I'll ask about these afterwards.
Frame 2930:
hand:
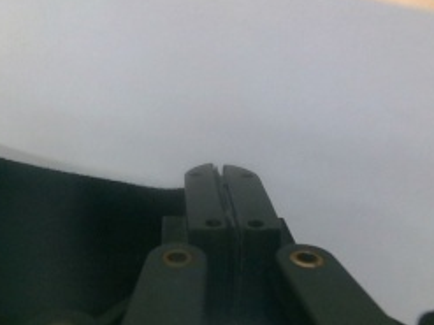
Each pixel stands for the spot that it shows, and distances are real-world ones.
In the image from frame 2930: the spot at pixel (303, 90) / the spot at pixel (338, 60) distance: 38 millimeters
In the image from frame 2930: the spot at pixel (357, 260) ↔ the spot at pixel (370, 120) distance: 85 millimeters
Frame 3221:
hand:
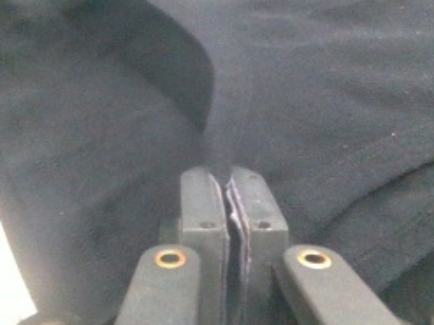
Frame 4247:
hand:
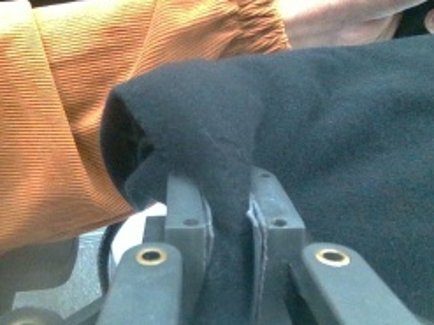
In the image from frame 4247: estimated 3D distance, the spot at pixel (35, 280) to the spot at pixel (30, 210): 95 millimeters
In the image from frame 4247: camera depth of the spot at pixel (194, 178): 100 millimeters
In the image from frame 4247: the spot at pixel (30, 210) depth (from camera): 215 millimeters
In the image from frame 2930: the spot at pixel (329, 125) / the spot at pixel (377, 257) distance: 77 millimeters
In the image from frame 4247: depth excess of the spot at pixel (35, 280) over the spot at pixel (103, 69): 72 millimeters
